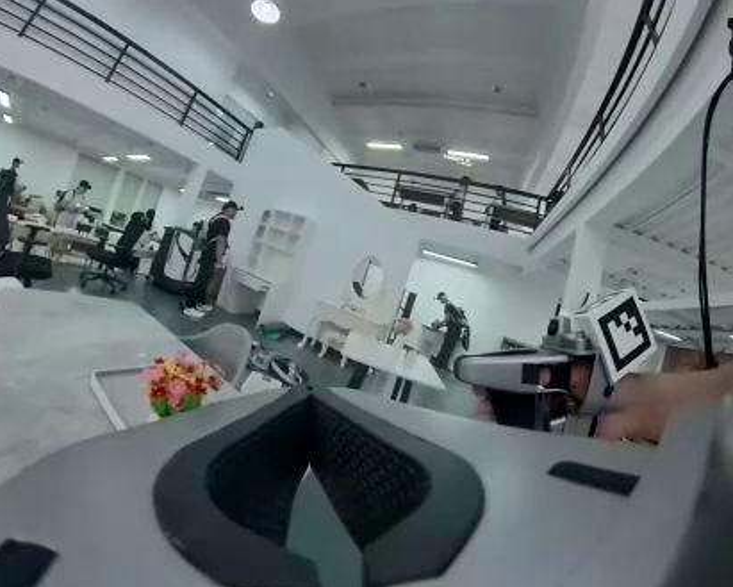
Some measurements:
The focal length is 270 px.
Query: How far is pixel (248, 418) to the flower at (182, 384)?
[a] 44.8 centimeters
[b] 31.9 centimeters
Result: a
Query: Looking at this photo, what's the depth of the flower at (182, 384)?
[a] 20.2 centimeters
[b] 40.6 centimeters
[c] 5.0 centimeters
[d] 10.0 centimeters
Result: b
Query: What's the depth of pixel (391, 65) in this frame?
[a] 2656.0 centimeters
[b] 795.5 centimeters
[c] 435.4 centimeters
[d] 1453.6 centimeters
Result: c
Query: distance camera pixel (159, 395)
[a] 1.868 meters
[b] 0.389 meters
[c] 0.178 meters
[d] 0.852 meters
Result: b
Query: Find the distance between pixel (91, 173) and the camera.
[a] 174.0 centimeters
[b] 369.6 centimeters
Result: b
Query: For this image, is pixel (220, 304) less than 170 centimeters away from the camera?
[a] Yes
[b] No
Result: b
